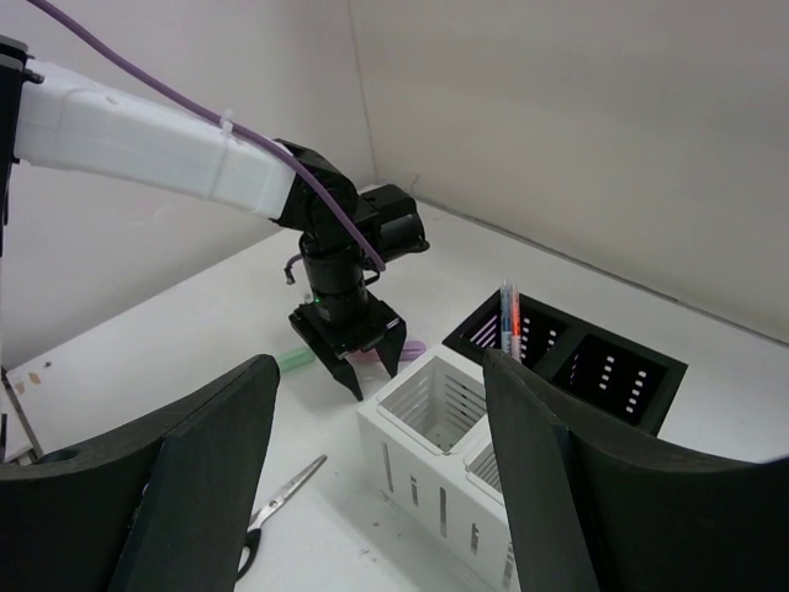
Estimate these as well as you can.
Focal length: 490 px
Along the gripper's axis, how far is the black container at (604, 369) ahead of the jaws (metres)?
Approximately 0.166 m.
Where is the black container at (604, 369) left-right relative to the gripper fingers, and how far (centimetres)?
Right: 20.6 cm.
